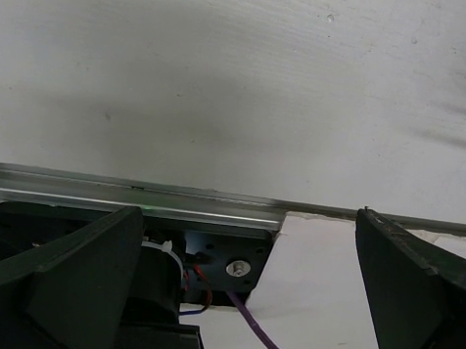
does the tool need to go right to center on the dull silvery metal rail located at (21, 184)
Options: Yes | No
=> No
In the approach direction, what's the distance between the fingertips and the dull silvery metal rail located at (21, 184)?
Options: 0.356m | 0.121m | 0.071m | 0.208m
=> 0.071m
